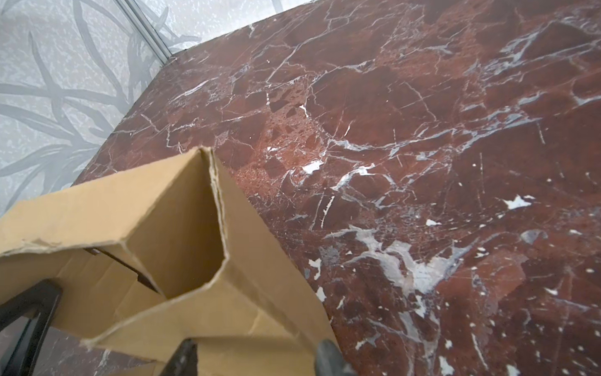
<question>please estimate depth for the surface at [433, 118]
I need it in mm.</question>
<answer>276</answer>
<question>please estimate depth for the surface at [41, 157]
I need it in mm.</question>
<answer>533</answer>
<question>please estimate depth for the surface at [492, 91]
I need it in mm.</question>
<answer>271</answer>
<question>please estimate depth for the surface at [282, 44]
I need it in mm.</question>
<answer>484</answer>
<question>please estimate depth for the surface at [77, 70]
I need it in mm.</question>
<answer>588</answer>
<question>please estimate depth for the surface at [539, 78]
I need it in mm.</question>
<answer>261</answer>
